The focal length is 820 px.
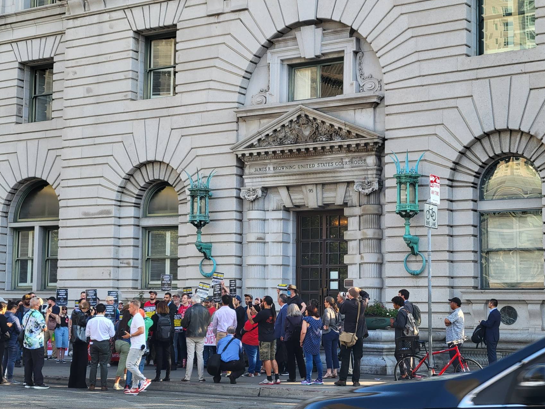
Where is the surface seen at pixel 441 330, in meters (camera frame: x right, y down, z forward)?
(4.44, 3.30, 21.51)

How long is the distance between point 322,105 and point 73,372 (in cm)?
1049

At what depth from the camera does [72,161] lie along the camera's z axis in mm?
28833

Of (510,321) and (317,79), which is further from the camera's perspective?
(317,79)

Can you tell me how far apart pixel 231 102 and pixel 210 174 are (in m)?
2.37

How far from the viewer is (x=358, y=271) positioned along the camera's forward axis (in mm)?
23329

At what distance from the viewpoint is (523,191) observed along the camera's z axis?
21.5 m

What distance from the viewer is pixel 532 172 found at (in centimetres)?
2136

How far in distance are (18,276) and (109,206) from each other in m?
5.84

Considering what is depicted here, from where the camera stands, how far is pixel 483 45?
73.5 feet

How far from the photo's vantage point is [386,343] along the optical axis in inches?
782

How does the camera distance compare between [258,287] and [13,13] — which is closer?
[258,287]

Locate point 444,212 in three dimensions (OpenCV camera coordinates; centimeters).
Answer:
(454, 20, 2170)

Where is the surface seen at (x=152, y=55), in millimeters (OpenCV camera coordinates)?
(-4174, -5157, 28468)

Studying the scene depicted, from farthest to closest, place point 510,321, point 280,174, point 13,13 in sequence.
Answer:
point 13,13
point 280,174
point 510,321

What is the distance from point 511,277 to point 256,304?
6.81 m

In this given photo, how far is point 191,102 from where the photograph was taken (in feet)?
86.9

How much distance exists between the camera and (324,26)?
24709mm

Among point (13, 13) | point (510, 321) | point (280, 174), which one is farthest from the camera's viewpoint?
point (13, 13)

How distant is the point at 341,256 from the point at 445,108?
5362 millimetres

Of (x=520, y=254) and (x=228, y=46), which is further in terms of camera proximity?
(x=228, y=46)

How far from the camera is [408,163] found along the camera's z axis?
2233 cm

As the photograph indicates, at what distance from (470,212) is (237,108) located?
8.07m
